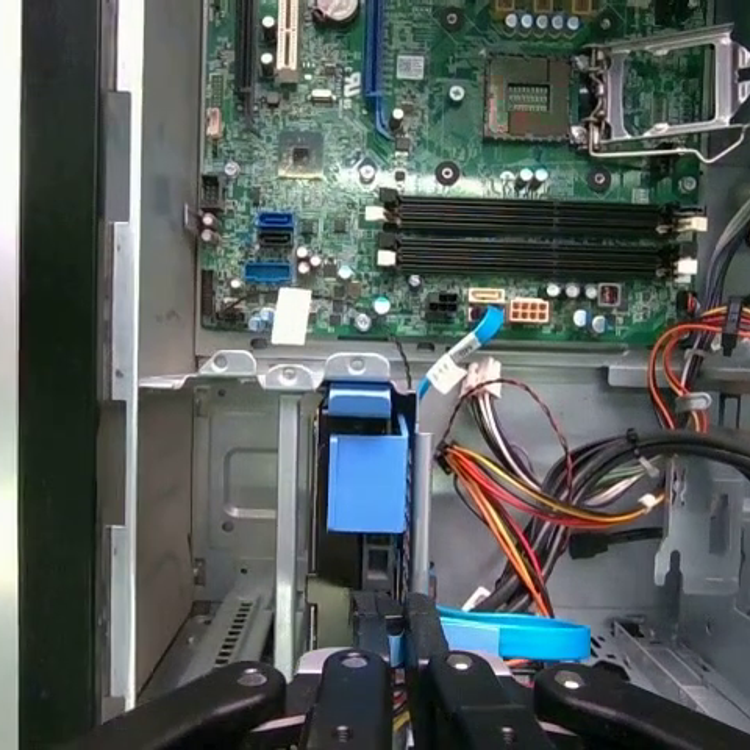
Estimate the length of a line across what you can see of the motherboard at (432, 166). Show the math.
Real span ≈ 24.6 cm
Opposite edges: (203, 161), (700, 174)
Span in pixels = sqrt((700 - 203)^2 + (174 - 161)^2) = 497 px
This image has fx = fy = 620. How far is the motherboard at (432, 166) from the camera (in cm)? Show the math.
Depth = focal length * real span / span in pixels = 620 * 24.6 / 497 = 30.7 cm
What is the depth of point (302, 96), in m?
0.303
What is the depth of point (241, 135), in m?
0.303
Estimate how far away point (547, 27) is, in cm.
30.1
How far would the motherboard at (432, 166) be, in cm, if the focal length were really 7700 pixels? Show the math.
Depth = focal length * real span / span in pixels = 7700 * 24.6 / 497 = 381.1 cm
